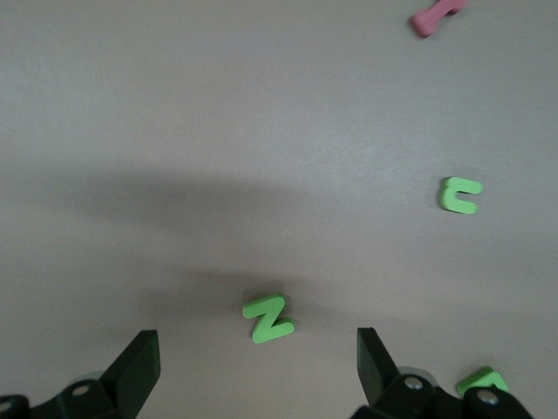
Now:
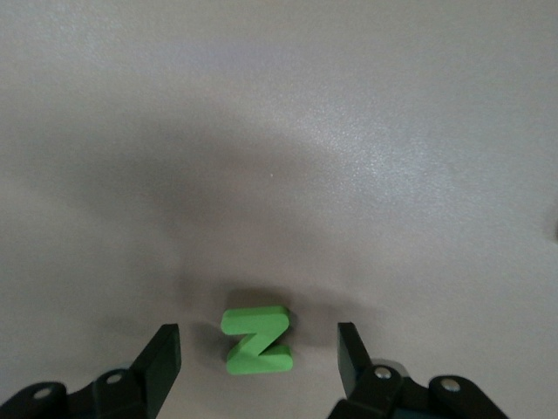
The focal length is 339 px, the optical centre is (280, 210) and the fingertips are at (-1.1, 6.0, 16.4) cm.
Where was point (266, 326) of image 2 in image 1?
[271, 307]
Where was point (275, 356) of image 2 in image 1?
[282, 325]
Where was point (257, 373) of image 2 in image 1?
[273, 338]
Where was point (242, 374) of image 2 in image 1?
[264, 341]
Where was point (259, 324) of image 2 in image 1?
[267, 306]
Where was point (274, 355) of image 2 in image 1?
[280, 325]
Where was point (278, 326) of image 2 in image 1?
[278, 306]
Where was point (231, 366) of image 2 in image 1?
[256, 338]
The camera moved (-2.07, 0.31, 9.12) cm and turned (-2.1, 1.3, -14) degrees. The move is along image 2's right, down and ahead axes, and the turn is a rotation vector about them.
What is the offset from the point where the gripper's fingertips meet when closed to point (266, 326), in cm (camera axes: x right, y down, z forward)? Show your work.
Match in image 1: (271, 307)
Lens distortion: small
With the camera's turn undone = (271, 307) rotated by (2.1, -1.3, 14) degrees = (242, 288)
Disparity in y = 288 − 326 = -38 px
Pixels from centre = 288 − 210 = 78 px
Depth = (focal length × move down − pixels from centre × move ahead) ÷ disparity = (339 × 0.31 − 78 × 9.12) ÷ (-38) = (105.09 − 711.36) ÷ (-38) = -606.27 ÷ (-38) = 16.0 cm
Right of the camera = (x − centre x) × depth ÷ focal length = (266 − 280) × 16.0 ÷ 339 = -0.7 cm
Down from the camera = (y − centre y) × depth ÷ focal length = (326 − 210) × 16.0 ÷ 339 = 5.5 cm
Offset = (right, down, depth) − fingertips = (-0.7, 5.5, 16.0) − (-1.1, 6.0, 16.4) = (0.4, -0.5, -0.4) cm
Between the fingers? yes
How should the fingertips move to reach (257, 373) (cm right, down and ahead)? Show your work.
Match in image 1: (273, 338)
Lens distortion: small
With the camera's turn undone = (273, 338) rotated by (2.1, -1.3, 14) degrees = (237, 318)
Disparity in y = 318 − 373 = -55 px
Pixels from centre = 318 − 210 = 108 px
Depth = (focal length × move down − pixels from centre × move ahead) ÷ disparity = (339 × 0.31 − 108 × 9.12) ÷ (-55) = (105.09 − 984.96) ÷ (-55) = -879.87 ÷ (-55) = 16.0 cm
Right of the camera = (x − centre x) × depth ÷ focal length = (257 − 280) × 16.0 ÷ 339 = -1.1 cm
Down from the camera = (y − centre y) × depth ÷ focal length = (373 − 210) × 16.0 ÷ 339 = 7.7 cm
Offset = (right, down, depth) − fingertips = (-1.1, 7.7, 16.0) − (-1.1, 6.0, 16.4) = (0.0, 1.7, -0.4) cm
Between the fingers? maybe
